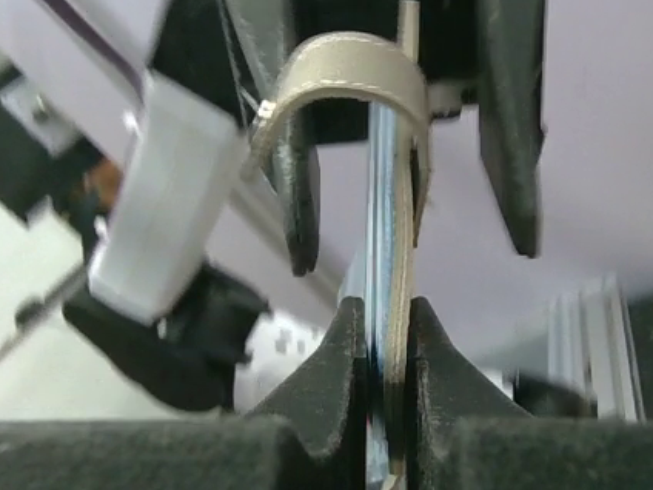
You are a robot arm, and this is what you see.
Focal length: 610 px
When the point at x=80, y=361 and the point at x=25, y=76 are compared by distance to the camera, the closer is the point at x=25, y=76.
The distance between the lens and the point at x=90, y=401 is 107 inches.
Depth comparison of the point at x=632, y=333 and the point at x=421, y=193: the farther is the point at x=632, y=333.
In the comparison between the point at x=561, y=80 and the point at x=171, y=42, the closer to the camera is the point at x=171, y=42.
